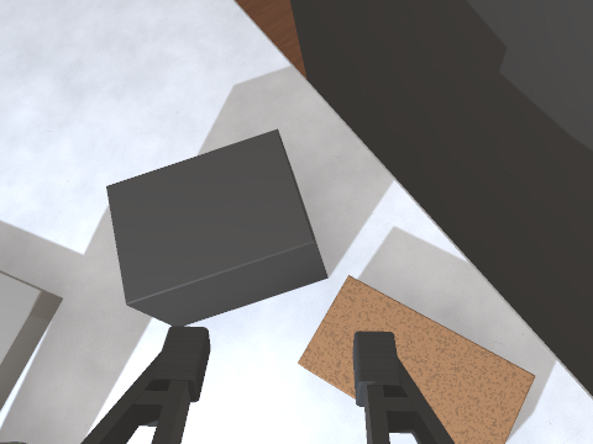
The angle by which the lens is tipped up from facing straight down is 23 deg.
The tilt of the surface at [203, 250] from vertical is 90 deg.
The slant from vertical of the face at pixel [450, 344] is 90 deg.
